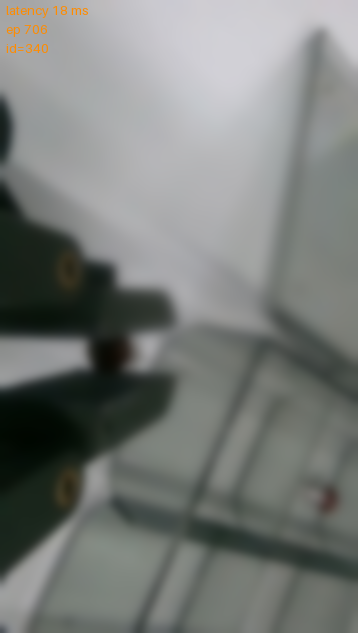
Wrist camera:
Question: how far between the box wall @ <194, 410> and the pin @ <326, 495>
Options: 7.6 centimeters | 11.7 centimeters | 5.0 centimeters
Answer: 11.7 centimeters

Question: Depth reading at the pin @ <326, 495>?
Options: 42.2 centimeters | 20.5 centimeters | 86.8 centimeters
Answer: 20.5 centimeters

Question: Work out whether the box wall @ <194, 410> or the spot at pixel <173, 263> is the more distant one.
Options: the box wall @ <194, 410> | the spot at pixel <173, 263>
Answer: the spot at pixel <173, 263>

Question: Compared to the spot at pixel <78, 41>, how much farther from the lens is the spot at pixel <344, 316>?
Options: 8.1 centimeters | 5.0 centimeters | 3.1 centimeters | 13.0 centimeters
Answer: 8.1 centimeters

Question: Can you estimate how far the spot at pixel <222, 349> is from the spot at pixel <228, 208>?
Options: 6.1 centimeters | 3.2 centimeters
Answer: 6.1 centimeters

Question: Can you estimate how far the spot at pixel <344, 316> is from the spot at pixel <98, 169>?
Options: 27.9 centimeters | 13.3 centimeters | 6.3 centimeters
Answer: 13.3 centimeters

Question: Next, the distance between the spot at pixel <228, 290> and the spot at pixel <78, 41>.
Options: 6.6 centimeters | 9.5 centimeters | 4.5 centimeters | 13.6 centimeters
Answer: 9.5 centimeters

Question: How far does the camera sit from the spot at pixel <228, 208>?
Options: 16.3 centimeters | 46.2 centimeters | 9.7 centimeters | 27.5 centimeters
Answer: 16.3 centimeters

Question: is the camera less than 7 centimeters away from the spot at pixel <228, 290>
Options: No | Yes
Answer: No

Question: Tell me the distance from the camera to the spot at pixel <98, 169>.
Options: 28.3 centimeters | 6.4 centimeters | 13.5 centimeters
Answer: 13.5 centimeters

